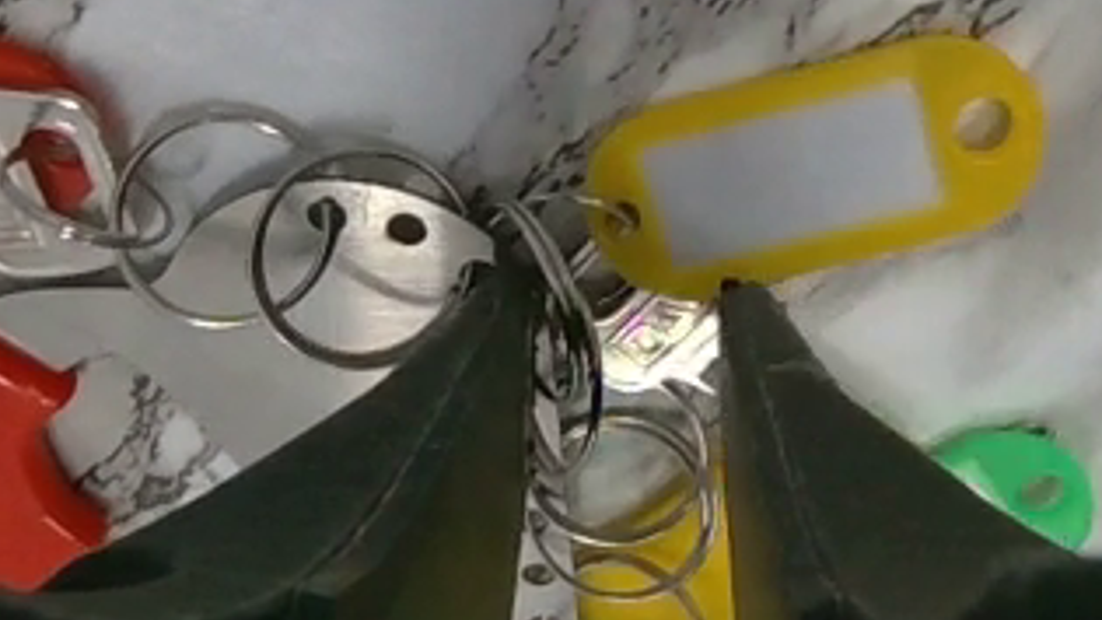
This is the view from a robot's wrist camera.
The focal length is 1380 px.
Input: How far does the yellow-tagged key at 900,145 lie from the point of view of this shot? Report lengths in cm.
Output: The yellow-tagged key at 900,145 sits about 14.7 centimetres away.
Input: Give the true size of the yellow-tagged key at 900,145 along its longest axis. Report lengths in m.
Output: My estimate is 0.050 metres.
